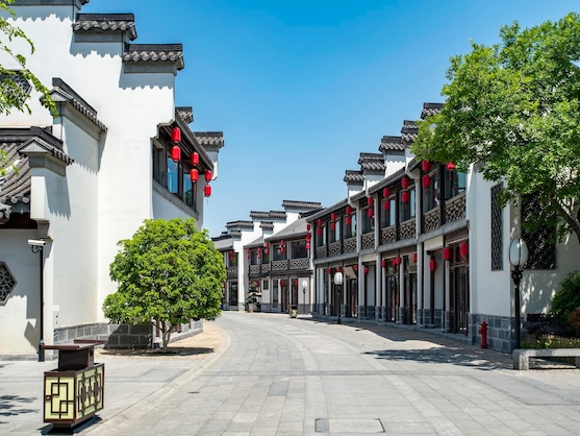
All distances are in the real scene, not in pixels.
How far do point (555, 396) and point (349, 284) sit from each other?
29.1 metres

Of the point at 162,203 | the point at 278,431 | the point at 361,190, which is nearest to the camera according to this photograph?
the point at 278,431

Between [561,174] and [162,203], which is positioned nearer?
[561,174]

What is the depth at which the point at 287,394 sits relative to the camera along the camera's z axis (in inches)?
458

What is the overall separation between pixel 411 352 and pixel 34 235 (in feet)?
35.0

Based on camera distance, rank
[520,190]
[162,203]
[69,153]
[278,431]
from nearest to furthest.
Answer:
[278,431] → [520,190] → [69,153] → [162,203]

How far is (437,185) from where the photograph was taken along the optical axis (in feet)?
81.1

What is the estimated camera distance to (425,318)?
27496 mm

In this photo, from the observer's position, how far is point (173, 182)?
24831 mm

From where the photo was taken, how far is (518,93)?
1460cm

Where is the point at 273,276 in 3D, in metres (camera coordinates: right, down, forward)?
(-1.39, 4.89, 56.47)

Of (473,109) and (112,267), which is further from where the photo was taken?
(112,267)

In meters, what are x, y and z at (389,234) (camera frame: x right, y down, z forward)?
(4.72, 0.76, 32.03)

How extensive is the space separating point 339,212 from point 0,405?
102 ft

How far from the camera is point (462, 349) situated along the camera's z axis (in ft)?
64.7

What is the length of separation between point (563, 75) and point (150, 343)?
13360 mm

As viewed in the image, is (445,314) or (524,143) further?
(445,314)

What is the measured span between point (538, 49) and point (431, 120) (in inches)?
112

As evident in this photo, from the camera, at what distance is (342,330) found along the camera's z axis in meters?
30.3

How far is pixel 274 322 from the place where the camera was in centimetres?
3791

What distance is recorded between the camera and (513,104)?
14.5 m

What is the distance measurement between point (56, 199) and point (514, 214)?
456 inches

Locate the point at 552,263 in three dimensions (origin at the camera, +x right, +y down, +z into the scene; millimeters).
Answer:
(6715, 1160, 17370)
